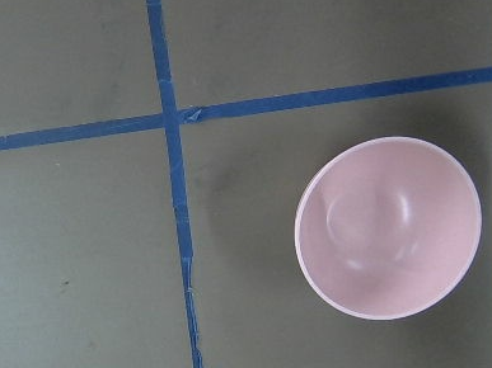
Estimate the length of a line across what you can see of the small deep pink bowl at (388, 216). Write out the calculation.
Real span ~ 11.9 cm
Edges: (388, 137), (388, 319)
Span in pixels = 319 - 137 = 182 px
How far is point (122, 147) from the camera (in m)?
0.421
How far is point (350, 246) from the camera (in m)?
0.435
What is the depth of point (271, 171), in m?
0.426
